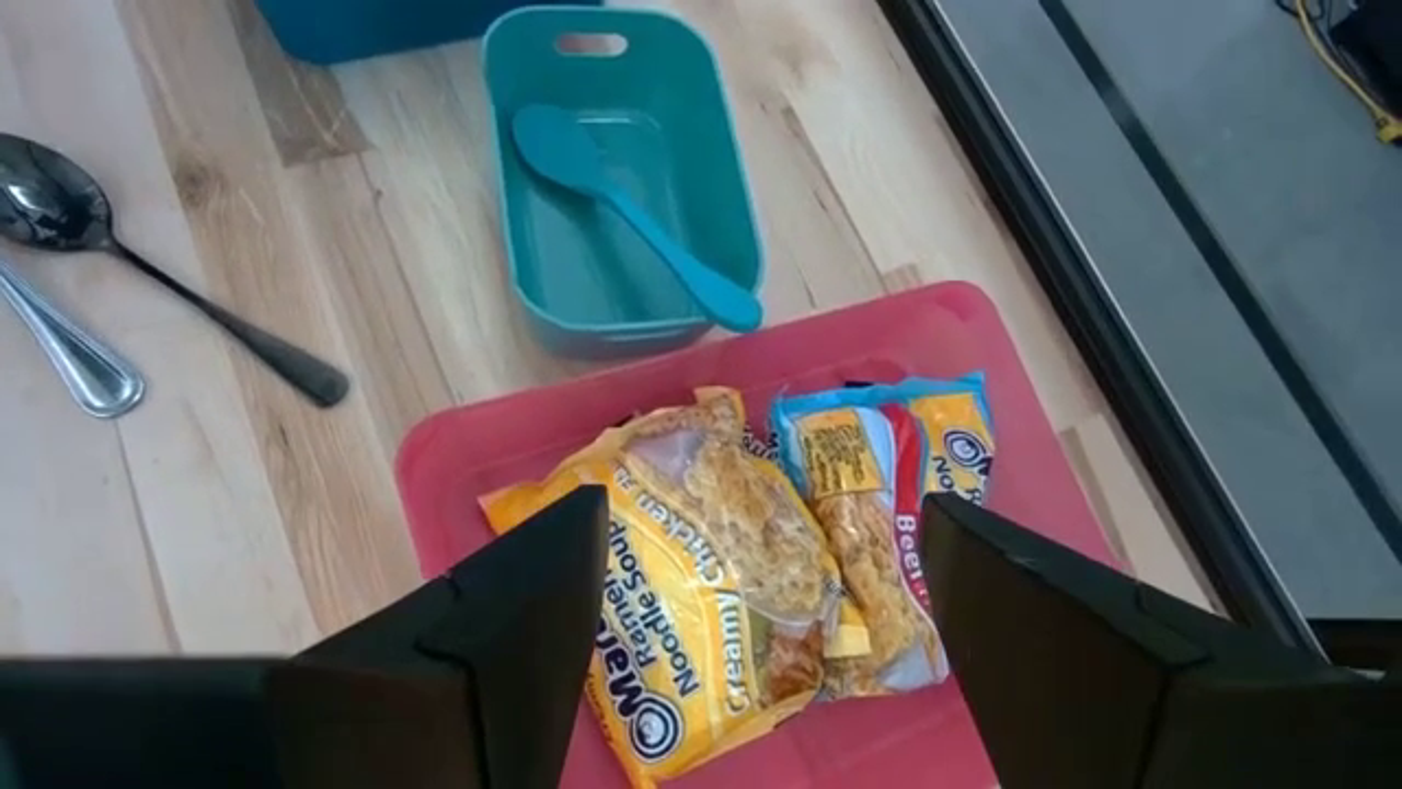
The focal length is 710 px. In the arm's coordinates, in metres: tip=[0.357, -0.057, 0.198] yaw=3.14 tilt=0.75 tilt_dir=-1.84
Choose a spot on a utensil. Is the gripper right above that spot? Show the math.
Utensil: at (55, 209)
Going straight down, the gripper lands at: (622, 601)
Error right in the picture ≈ -0.230 m
Error up in the picture ≈ 0.146 m
Picture right, in the arm's axes = (cos(yaw), sin(yaw)) = (cos(3.14), sin(3.14)) = (-1.000, 0.002)
Picture up, in the arm's axes = (-sin(yaw), cos(yaw)) = (-0.002, -1.000)
Move = error right × picture right + error up × picture up = -0.230 × (-1.000, 0.002) + 0.146 × (-0.002, -1.000) = (0.230, -0.146) m
Target = tip + move = (0.357, -0.057) + (0.230, -0.146) = (0.587, -0.203) m
Distance to move = √(0.230² + (-0.146)²) = 0.272 m
Lined up (within 0.02 m)? 0.272 ≥ 0.02, so no
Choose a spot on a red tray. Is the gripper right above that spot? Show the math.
Red tray: at (899, 741)
Going straight down, the gripper lands at: (622, 601)
Error right in the picture ≈ 0.131 m
Error up in the picture ≈ -0.054 m
Picture right, in the arm's axes = (cos(yaw), sin(yaw)) = (cos(3.14), sin(3.14)) = (-1.000, 0.002)
Picture up, in the arm's axes = (-sin(yaw), cos(yaw)) = (-0.002, -1.000)
Move = error right × picture right + error up × picture up = 0.131 × (-1.000, 0.002) + (-0.054) × (-0.002, -1.000) = (-0.131, 0.054) m
Target = tip + move = (0.357, -0.057) + (-0.131, 0.054) = (0.226, -0.003) m
Distance to move = √((-0.131)² + 0.054²) = 0.142 m
Lined up (within 0.02 m)? 0.142 ≥ 0.02, so no
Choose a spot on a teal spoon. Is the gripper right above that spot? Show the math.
Teal spoon: at (557, 145)
Going straight down, the gripper lands at: (622, 601)
Error right in the picture ≈ -0.039 m
Error up in the picture ≈ 0.218 m
Picture right, in the arm's axes = (cos(yaw), sin(yaw)) = (cos(3.14), sin(3.14)) = (-1.000, 0.002)
Picture up, in the arm's axes = (-sin(yaw), cos(yaw)) = (-0.002, -1.000)
Move = error right × picture right + error up × picture up = -0.039 × (-1.000, 0.002) + 0.218 × (-0.002, -1.000) = (0.039, -0.218) m
Target = tip + move = (0.357, -0.057) + (0.039, -0.218) = (0.396, -0.275) m
Distance to move = √(0.039² + (-0.218)²) = 0.221 m
Lined up (within 0.02 m)? 0.221 ≥ 0.02, so no
